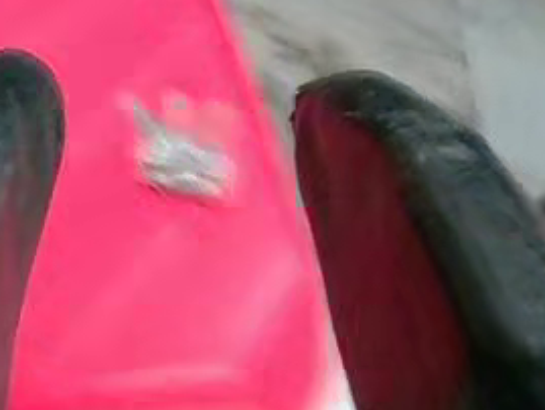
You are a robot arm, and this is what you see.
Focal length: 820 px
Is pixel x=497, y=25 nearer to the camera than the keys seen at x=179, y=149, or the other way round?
The keys seen at x=179, y=149 is in front.
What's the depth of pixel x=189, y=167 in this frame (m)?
0.277 meters from the camera.
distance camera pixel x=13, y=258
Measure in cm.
I'd say 7.0 centimeters.
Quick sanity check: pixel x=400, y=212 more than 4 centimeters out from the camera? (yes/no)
Yes.
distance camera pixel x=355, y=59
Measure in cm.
Roughly 101.7 centimeters.
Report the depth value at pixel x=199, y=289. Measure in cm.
About 25.3 centimeters.
